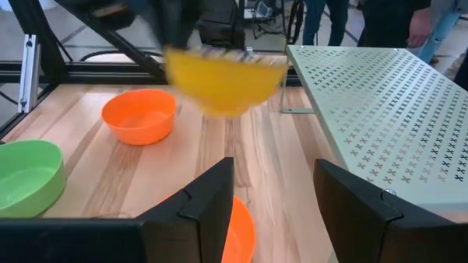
The green bowl near (32, 165) sideways from the fingers: how far? No need to be exact. Answer: 326 millimeters left.
Which side would I find the top orange bowl near (138, 110) on relative to my fingers, left or right? Answer: Left.
What advance is still needed to bring the fingertips level with the top orange bowl near (138, 110)? No need to be exact. Answer: Approx. 349 millimeters.
